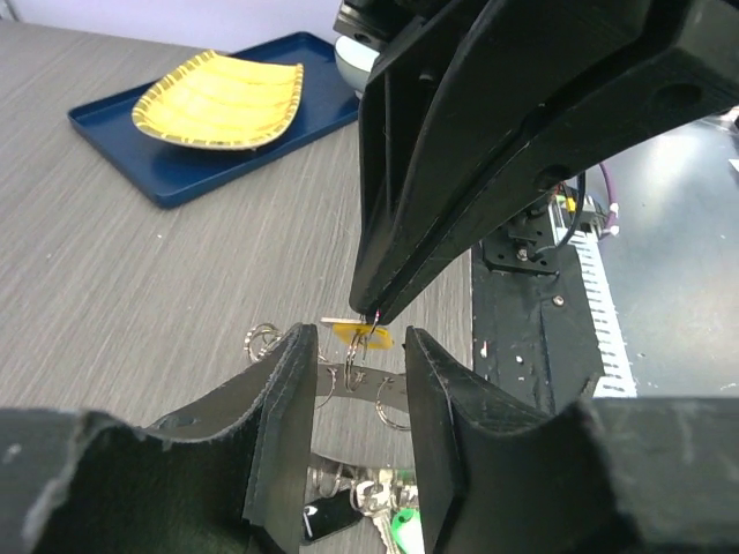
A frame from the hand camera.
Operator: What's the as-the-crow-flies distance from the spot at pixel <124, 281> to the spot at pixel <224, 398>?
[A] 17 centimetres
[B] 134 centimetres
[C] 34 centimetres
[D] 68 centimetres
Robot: C
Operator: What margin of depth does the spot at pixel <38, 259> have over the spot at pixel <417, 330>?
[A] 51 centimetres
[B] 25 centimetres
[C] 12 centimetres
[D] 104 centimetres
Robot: B
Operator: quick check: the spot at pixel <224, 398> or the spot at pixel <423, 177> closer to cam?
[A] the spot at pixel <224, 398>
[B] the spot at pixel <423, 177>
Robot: A
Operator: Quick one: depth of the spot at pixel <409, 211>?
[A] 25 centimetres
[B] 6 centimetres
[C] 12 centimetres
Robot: C
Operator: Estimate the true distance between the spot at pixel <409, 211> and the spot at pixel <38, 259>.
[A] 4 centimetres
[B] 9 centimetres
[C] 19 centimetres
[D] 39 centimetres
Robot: D
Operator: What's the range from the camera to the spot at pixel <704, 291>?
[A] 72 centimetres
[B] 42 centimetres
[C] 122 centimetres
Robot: B
